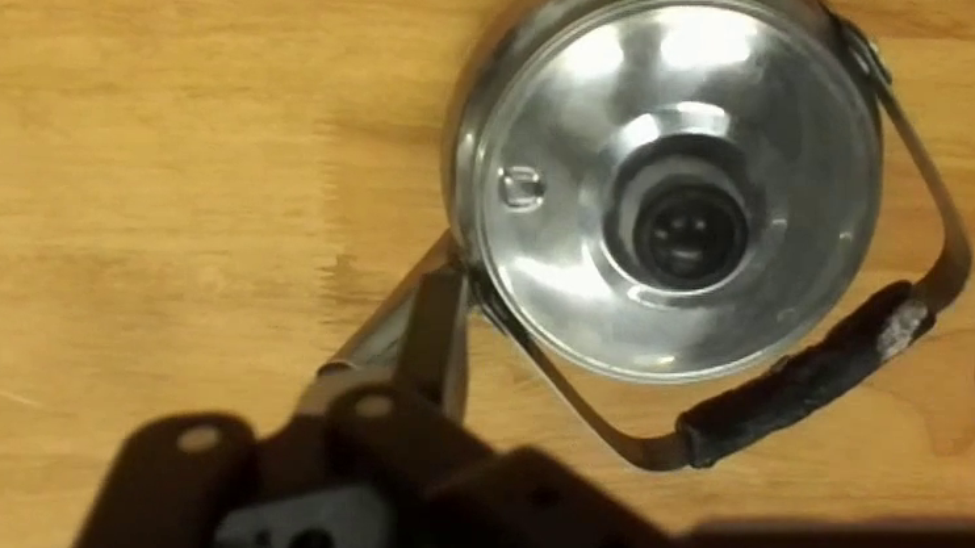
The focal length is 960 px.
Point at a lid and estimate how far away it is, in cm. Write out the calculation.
Position in the image: (664, 175)
Opposite edges: (482, 273), (850, 72)
Size in pixels = sqrt((850 - 482)**2 + (273 - 72)**2) = 419 px
True size ~ 9.5 cm
Depth = focal length * true size / size in pixels = 960 * 9.5 / 419 = 21.8 cm
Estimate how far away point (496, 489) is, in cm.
9.1
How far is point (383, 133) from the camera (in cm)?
29.9
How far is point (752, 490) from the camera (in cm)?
35.2
